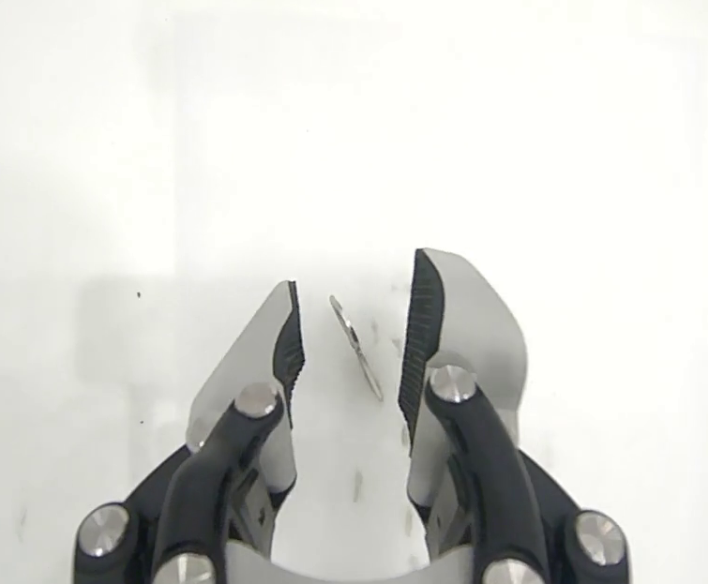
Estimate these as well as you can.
distance between point (x=112, y=233) and point (x=639, y=125) (cm) = 19.3
straight-line distance point (x=380, y=186) to point (x=525, y=259) (cm) = 5.7
distance from camera to point (x=112, y=233) (cm) = 14.2
camera depth of point (x=525, y=259) (cm) = 16.0
